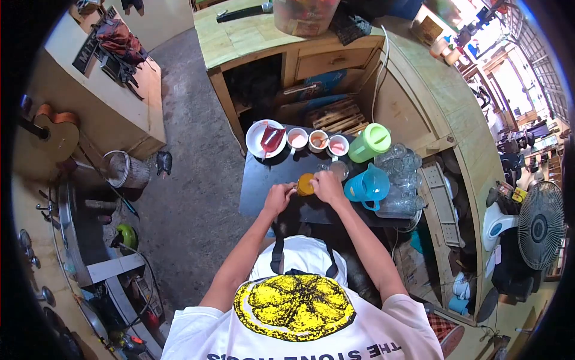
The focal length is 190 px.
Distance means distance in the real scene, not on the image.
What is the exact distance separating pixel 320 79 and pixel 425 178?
76.9cm

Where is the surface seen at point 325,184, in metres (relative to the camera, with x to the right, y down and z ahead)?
(0.087, 0.010, 0.516)

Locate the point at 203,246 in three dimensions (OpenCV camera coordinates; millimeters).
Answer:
(-738, 529, 1285)

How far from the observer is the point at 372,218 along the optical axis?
2.471ft

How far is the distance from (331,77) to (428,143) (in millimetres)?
572

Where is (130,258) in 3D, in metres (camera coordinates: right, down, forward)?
(-1.441, 0.680, 1.007)

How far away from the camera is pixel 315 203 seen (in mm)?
747

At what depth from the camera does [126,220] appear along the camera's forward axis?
3.863ft

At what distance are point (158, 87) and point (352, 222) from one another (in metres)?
2.187

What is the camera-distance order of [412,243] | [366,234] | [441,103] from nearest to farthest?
1. [366,234]
2. [441,103]
3. [412,243]

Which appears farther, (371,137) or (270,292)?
(371,137)

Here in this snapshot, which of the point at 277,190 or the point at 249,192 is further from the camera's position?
the point at 249,192

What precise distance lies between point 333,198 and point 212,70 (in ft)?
1.812

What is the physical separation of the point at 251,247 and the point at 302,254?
5.12 inches

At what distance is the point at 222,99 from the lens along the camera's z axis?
646 millimetres

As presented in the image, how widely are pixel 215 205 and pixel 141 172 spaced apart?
77.3 centimetres

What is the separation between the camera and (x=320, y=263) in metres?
0.440

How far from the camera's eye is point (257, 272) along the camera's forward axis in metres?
0.405

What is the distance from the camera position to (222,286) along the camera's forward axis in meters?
0.315

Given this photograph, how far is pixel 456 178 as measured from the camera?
76.8 cm

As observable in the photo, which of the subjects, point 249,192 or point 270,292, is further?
point 249,192

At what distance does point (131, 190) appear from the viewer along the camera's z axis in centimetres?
127.5

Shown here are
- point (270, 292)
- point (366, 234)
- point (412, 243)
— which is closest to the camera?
point (270, 292)
